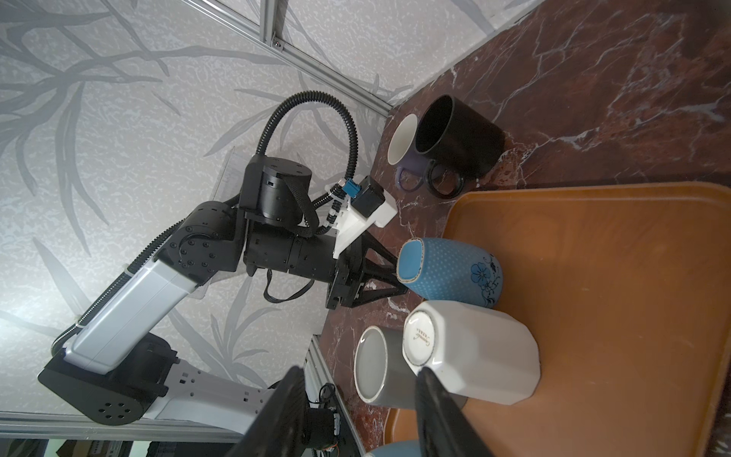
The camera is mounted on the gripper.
1. To drag a selection box from the center of the handle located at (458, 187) to the center of the blue dotted mug located at (445, 269) in top-origin pixel coordinates, would the y displacement be negative or positive? Return JSON.
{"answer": "positive"}
2. Would you agree or disagree that, from the camera's view, the handle is not on the gripper's right? Return JSON.
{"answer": "disagree"}
